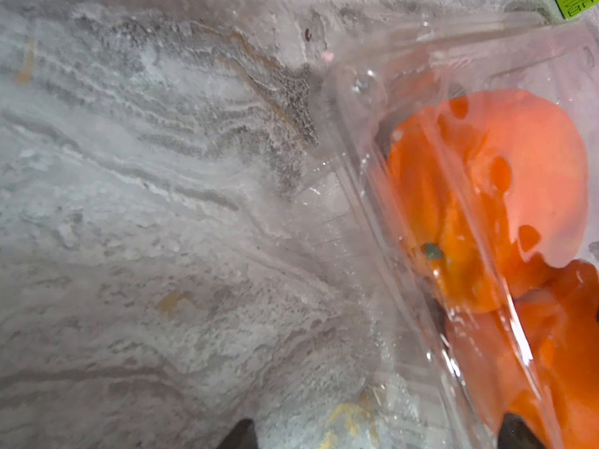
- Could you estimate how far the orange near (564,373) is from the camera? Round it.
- 11 cm.
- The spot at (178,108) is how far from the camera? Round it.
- 13 cm.
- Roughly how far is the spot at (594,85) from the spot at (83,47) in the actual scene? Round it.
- 36 cm.
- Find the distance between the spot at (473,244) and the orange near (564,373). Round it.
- 5 cm.
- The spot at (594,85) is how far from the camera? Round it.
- 29 cm.
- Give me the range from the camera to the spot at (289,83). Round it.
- 15 cm.
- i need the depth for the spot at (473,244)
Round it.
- 11 cm.
